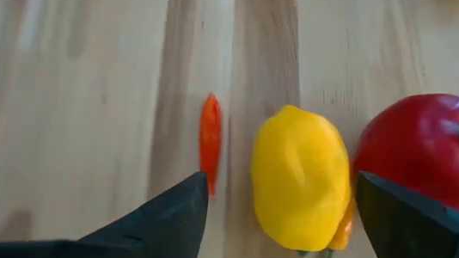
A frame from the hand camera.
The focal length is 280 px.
Should I tell a person facing the camera to turn to their right from the small red pepper at (210, 142) to find the green-topped tomato at (434, 156)?
No.
In a mirror-image copy of the picture, is the oval lemon at (300, 177) farther left than the small red pepper at (210, 142)?
Yes.
From the camera's view, does the green-topped tomato at (434, 156) add to the count of things on the gripper's left side?
No.
